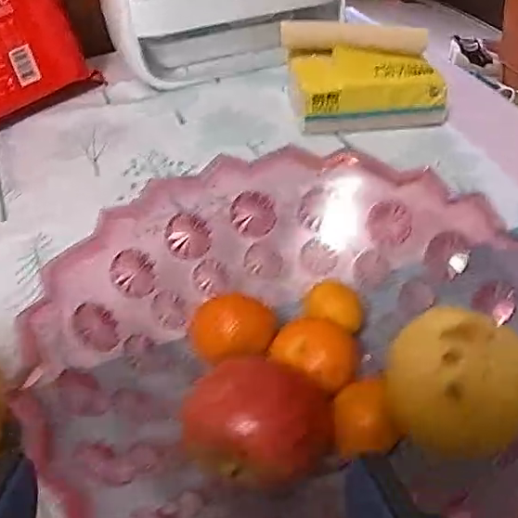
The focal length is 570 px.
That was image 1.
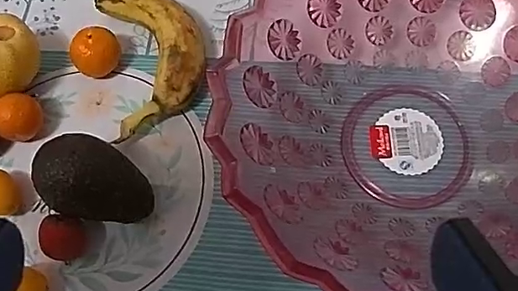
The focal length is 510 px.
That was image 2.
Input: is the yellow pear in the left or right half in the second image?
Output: left
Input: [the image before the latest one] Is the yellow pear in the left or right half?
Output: right
